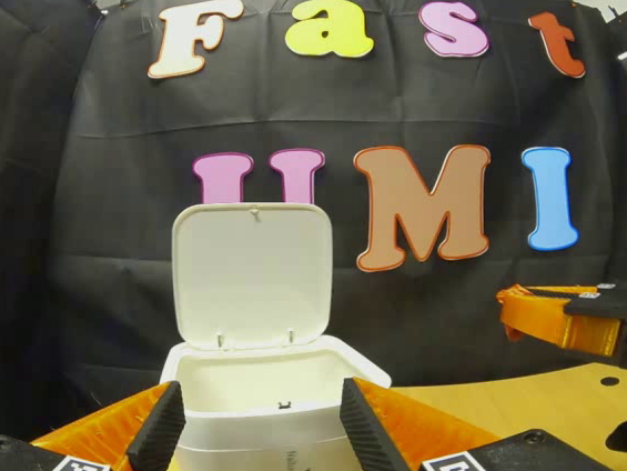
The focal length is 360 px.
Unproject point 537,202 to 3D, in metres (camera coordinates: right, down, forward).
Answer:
(0.549, -0.079, 0.726)

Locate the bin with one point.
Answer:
(269, 446)

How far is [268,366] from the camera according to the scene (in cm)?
41.2

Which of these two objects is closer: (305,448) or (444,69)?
(305,448)

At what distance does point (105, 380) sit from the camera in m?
0.758

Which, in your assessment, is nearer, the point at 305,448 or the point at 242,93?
the point at 305,448

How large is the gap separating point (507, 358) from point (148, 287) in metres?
0.940

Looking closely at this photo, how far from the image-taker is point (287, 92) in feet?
2.576

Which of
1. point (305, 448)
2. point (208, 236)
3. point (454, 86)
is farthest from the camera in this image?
point (454, 86)

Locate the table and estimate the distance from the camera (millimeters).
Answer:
(529,396), 584 millimeters

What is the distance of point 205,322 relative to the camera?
15.60 inches

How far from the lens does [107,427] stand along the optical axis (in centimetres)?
9.0

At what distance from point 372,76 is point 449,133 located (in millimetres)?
244

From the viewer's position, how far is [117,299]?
77.4 centimetres

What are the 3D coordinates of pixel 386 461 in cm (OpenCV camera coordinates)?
(2.5, 7.7, 8.3)

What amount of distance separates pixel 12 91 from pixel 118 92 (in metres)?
0.336

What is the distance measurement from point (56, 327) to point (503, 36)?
4.948 feet

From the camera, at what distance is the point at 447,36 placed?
0.739m

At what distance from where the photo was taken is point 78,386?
2.433 feet
